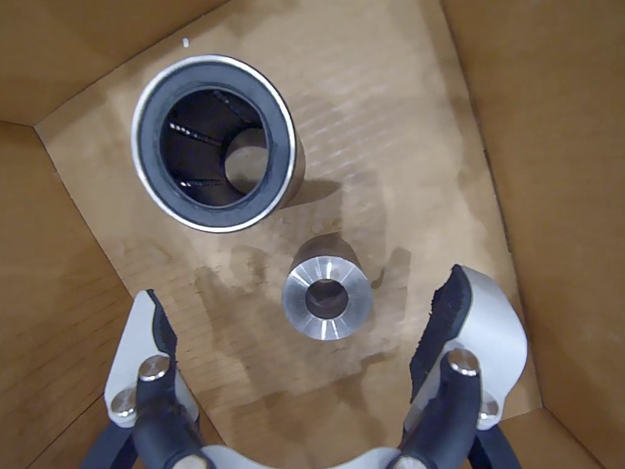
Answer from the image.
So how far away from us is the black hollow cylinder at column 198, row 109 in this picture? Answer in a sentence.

The range from the camera to the black hollow cylinder at column 198, row 109 is 95 millimetres.

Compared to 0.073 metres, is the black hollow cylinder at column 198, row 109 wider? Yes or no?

no

